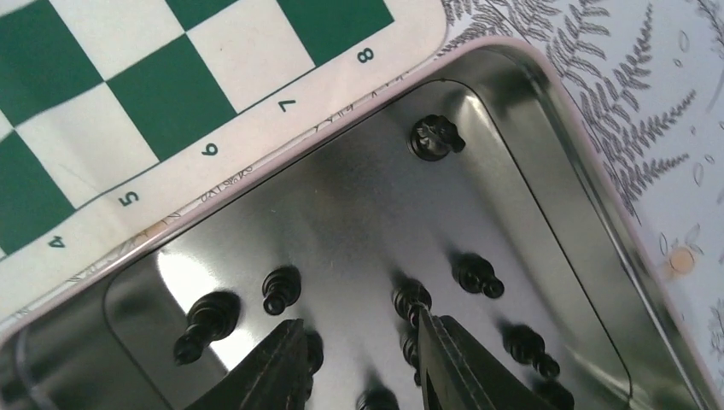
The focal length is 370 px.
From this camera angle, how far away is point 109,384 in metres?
0.153

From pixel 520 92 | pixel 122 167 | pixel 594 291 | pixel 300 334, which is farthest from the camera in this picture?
pixel 594 291

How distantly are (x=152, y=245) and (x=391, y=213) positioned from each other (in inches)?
3.94

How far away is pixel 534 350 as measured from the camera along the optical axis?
153mm

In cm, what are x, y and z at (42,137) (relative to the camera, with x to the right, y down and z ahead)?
(-12.6, -2.8, 14.2)

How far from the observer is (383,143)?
0.150 metres

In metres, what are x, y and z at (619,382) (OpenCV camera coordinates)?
(0.121, 0.082, 0.172)

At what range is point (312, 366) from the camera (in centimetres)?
14.8

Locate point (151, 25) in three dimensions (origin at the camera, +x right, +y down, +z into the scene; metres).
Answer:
(-0.083, -0.071, 0.141)

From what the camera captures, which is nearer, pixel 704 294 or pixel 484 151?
pixel 484 151

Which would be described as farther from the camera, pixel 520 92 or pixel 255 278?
pixel 255 278

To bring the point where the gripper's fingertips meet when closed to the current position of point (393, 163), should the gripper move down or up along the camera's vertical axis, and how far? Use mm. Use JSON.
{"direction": "up", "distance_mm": 52}

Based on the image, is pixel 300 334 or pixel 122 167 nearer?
pixel 300 334

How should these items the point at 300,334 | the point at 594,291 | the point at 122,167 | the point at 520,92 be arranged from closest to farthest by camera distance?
the point at 300,334 → the point at 520,92 → the point at 122,167 → the point at 594,291

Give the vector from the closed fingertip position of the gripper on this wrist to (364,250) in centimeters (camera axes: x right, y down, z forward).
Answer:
(-0.2, -1.6, 5.9)

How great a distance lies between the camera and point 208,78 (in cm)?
14.5

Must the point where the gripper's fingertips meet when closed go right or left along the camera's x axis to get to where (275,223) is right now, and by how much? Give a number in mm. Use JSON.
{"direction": "left", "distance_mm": 38}

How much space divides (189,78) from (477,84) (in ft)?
0.379

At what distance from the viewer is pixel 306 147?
0.498ft

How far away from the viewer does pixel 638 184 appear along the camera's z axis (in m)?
0.166

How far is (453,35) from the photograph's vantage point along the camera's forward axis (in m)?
0.152

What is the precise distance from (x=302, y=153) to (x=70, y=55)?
96mm

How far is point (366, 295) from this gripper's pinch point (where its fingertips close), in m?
0.062

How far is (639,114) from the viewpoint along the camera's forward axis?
16.2cm

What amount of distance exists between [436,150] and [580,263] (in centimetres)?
8.7

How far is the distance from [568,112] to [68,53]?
0.180 metres
